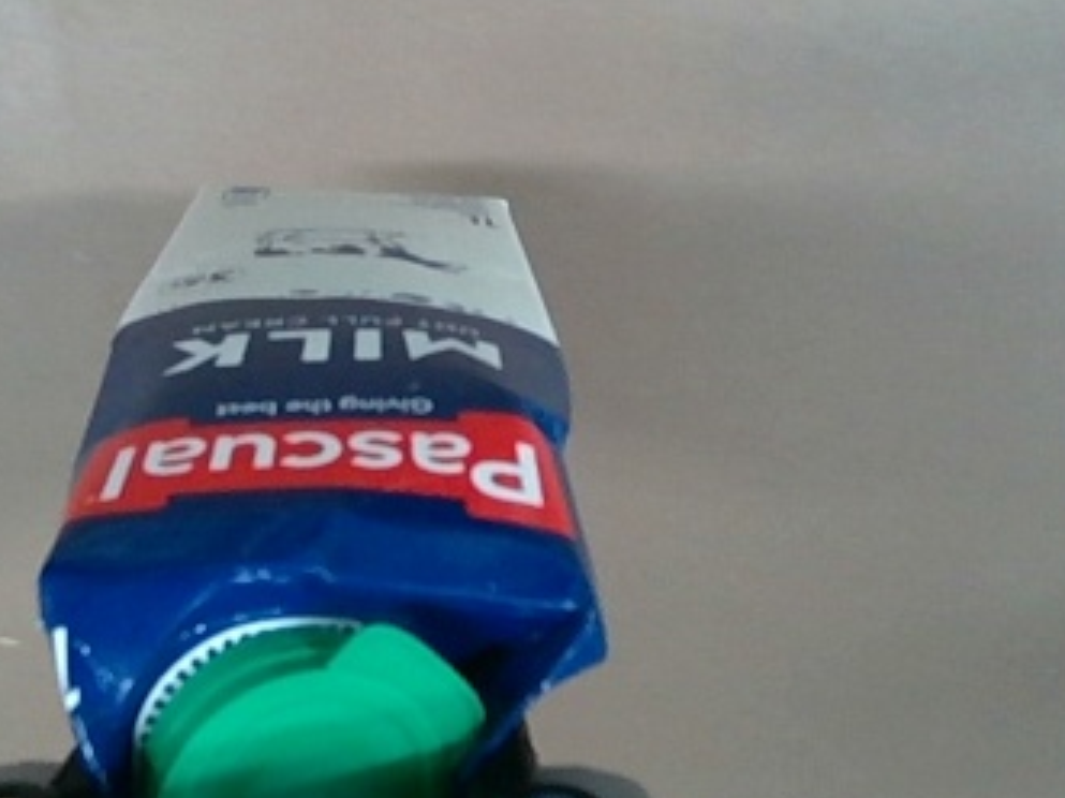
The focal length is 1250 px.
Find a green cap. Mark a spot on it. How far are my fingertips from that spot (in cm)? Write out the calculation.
Where the fingertips would meet: at (321, 762), depth ≈ 16.4 cm
Green cap: at (307, 751), depth ≈ 11.8 cm
Forward = object depth − fingertip depth = 11.8 − 16.4 = -4.6 cm
Right of the fingertips ≈ 0.2 cm
Down from the fingertips ≈ -1.9 cm
Total distance = √(forward² + right² + down²) = √((-4.6)² + 0.2² + (-1.9)²) = 5.0 cm
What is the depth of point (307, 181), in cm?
40.0
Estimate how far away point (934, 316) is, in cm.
41.2
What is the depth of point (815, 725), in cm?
43.9
